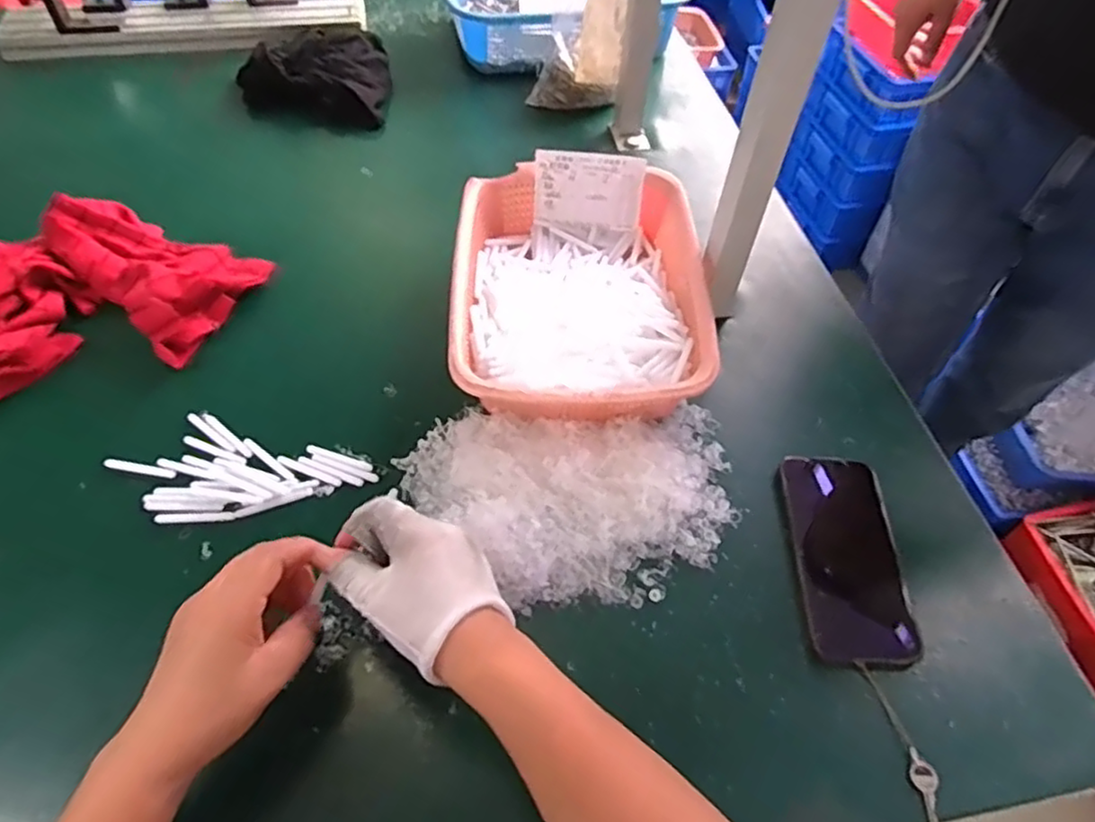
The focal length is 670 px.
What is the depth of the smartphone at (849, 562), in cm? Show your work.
Edges: (820, 458), (872, 666)
True size across the line of sight ≈ 16.1 cm
Size in pixels = √((872 - 820)² + (666 - 458)²) = 214 px
Depth = focal length · true size / size in pixels = 670 · 16.1 / 214 = 50.4 cm
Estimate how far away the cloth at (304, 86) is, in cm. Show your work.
Edges: (236, 74), (392, 87)
True size across the line of sight ≈ 20.7 cm
Size in pixels = √((392 - 236)² + (87 - 74)²) = 157 px
Depth = focal length · true size / size in pixels = 670 · 20.7 / 157 = 88.3 cm
